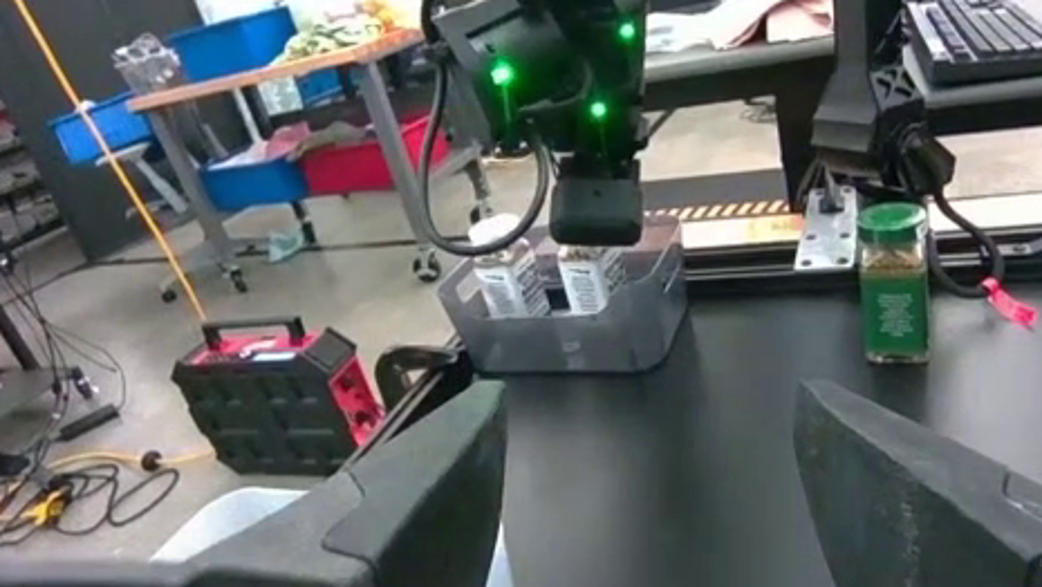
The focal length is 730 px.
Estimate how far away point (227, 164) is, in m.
3.460
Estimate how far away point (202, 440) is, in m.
2.426
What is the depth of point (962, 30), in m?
0.956
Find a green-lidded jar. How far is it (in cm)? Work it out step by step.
Pixel: (890, 220)
Endpoints: (894, 202), (894, 361)
Size in pixels = 361 - 202 = 159 px
True size ≈ 11.2 cm
Depth = focal length · true size / size in pixels = 730 · 11.2 / 159 = 51.4 cm
